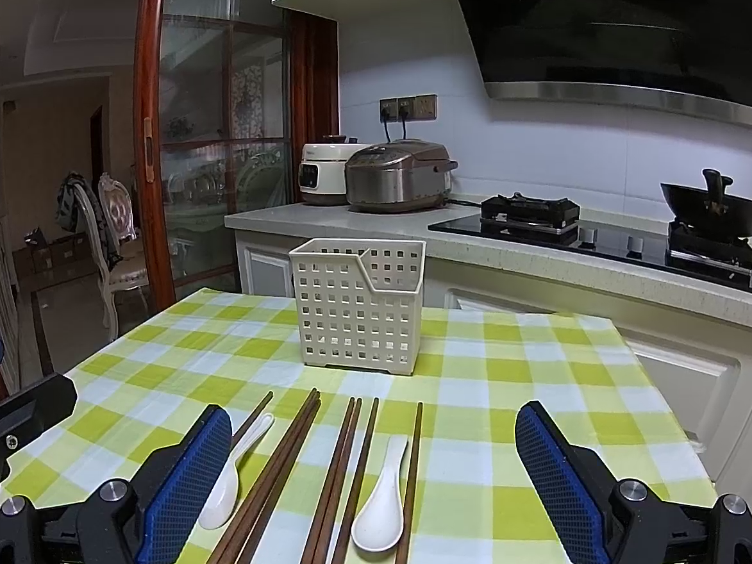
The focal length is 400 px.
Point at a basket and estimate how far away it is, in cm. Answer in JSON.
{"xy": [358, 290], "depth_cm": 44.5}
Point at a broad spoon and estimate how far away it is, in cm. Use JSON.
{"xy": [219, 504], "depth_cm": 26.5}
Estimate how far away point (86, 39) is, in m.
2.851
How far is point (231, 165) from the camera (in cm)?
142.2
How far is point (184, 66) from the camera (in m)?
1.126
